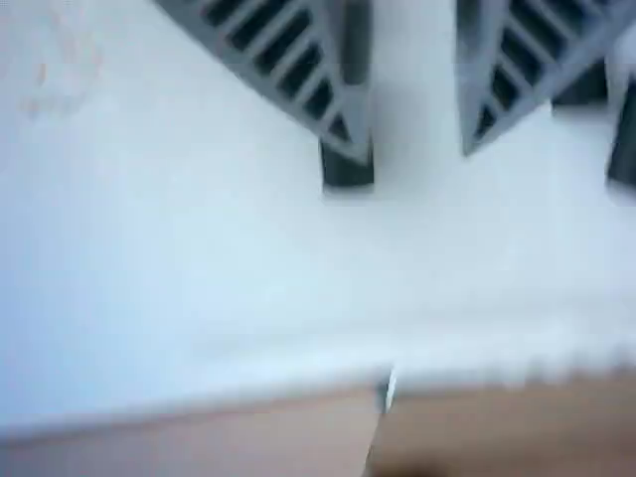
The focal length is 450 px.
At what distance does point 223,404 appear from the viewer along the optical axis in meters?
0.28

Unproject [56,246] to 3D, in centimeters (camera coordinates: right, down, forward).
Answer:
(-16.7, 0.5, 28.8)

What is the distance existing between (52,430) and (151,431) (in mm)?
56

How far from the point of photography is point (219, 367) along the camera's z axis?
281mm

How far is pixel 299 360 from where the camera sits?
0.945 feet

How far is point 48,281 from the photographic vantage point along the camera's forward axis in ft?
0.92

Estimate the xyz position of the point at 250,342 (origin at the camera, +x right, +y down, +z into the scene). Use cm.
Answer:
(-4.3, 6.6, 28.7)

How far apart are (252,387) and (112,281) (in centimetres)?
11.1

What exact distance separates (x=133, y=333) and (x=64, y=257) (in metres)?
0.07

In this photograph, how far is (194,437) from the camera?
27.0 centimetres

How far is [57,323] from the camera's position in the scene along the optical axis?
0.28 meters

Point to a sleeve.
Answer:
(348,172)

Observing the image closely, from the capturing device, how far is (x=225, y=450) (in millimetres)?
270

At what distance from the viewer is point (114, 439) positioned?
264mm

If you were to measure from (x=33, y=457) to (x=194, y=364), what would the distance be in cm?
10.0
